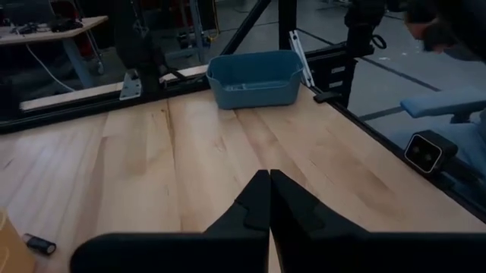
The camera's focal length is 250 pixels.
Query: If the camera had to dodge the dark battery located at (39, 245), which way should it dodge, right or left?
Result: Right
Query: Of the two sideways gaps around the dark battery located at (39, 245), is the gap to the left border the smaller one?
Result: Yes
